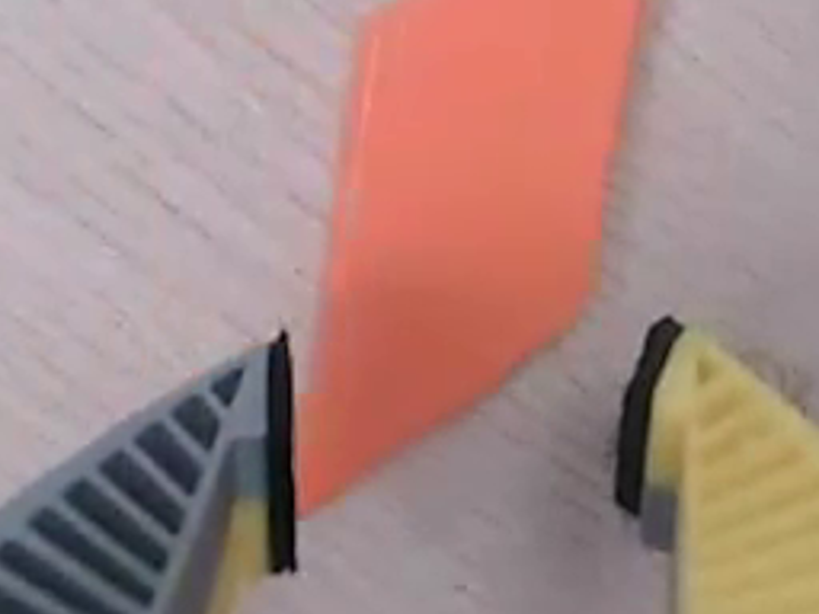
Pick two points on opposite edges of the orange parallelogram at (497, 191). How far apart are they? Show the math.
Real size ≈ 2.5 cm
Edges: (342, 150), (602, 219)
Size in pixels = sqrt((602 - 342)^2 + (219 - 150)^2) = 269 px
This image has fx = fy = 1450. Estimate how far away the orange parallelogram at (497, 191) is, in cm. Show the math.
Distance = focal length * real size / size in pixels = 1450 * 2.5 / 269 = 13.5 cm
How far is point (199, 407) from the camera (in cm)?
11.7
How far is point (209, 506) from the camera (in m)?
0.106
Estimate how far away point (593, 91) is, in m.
0.134
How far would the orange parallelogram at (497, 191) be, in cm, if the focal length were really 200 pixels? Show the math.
Distance = focal length * real size / size in pixels = 200 * 2.5 / 269 = 1.9 cm
